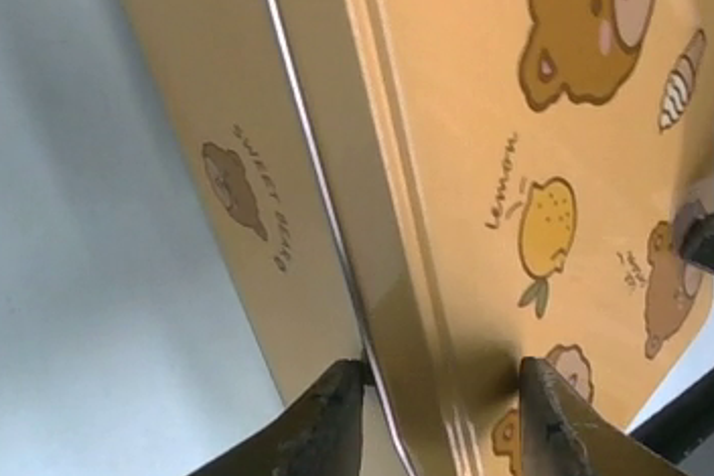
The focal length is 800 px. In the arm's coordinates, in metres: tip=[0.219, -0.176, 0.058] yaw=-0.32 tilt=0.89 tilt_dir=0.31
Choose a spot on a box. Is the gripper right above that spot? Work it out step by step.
Box: pixel (424, 11)
Where the gripper would land: (437, 375)
Gap right in the image ~ -0.014 m
Gap up in the image ~ 0.067 m
Image right, in the arm's axes = (cos(yaw), sin(yaw)) = (cos(-0.32), sin(-0.32)) = (0.949, -0.315)
Image up, in the arm's axes = (-sin(yaw), cos(yaw)) = (0.315, 0.949)
Move = gap right * image right + gap up * image up = -0.014 * (0.949, -0.315) + 0.067 * (0.315, 0.949) = (0.008, 0.068) m
Target = tip + move = (0.219, -0.176) + (0.008, 0.068) = (0.227, -0.108) m
Length of the move = sqrt(0.008**2 + 0.068**2) = 0.068 m
Lined up (within 0.02 m)? 0.068 >= 0.02, so no
